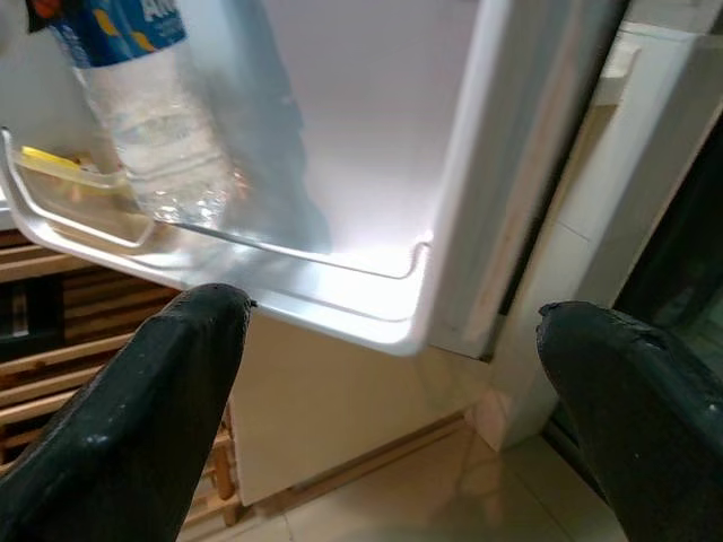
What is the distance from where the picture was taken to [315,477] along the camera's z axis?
88.7 cm

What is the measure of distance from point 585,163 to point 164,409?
71.9cm

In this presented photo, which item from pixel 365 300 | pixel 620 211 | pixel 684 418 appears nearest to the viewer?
pixel 684 418

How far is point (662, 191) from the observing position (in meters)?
0.736

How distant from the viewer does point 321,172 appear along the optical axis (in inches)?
10.19

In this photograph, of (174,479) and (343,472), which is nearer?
(174,479)

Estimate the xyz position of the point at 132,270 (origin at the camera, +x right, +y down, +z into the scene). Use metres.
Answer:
(-0.147, 0.001, 0.295)

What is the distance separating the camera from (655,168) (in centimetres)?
69.2

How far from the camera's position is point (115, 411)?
0.058 metres

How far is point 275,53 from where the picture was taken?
237 mm

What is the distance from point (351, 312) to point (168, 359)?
195 mm

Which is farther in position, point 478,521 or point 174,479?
point 478,521

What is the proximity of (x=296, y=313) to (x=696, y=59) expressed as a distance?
0.647 meters

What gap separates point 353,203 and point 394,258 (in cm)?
3.9

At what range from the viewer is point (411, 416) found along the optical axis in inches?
34.92

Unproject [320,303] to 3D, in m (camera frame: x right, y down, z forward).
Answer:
(-0.024, 0.020, 0.264)

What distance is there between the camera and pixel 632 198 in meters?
0.707

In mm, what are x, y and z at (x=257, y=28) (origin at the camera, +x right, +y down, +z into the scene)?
(-53, -122, 233)

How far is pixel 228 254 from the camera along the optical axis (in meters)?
0.290

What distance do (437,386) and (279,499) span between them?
1.197 feet

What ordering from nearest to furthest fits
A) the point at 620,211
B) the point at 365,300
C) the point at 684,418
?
1. the point at 684,418
2. the point at 365,300
3. the point at 620,211

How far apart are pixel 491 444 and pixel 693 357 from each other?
994mm
